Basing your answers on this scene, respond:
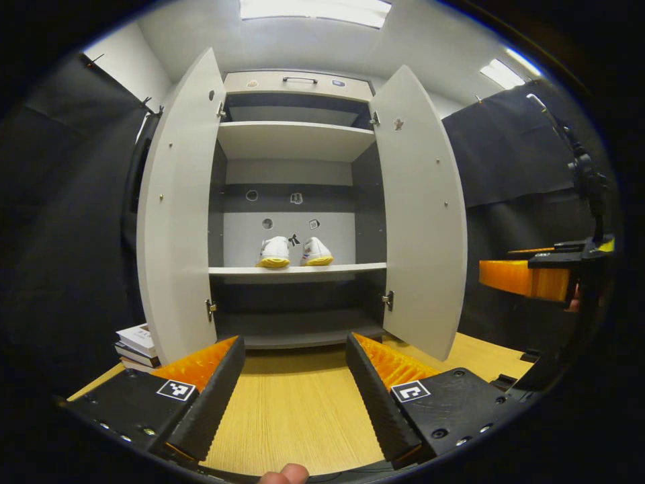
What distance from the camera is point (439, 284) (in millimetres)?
355

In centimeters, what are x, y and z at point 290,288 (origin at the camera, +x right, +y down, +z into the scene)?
(-11.0, 18.3, 72.9)

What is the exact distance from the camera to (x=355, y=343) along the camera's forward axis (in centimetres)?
13.1

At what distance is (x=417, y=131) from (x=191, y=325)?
2.083ft

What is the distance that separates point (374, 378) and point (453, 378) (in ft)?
0.14

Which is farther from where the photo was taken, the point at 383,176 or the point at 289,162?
the point at 289,162

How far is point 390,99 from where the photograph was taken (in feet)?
1.45

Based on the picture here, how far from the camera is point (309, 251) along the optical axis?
0.52 metres

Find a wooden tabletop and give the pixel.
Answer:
(291, 410)

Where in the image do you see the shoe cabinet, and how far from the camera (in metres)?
(295, 144), 0.636 metres

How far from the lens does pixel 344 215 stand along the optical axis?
83.7cm

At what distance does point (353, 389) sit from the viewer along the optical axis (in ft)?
1.27

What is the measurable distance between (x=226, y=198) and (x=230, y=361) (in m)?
0.72

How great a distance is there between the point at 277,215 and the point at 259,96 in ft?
1.61

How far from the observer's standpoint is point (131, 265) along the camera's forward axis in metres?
0.66

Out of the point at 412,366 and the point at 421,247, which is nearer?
the point at 412,366

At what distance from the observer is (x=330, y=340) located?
18.81 inches

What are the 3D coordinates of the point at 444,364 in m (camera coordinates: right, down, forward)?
(0.361, 0.390, 0.447)
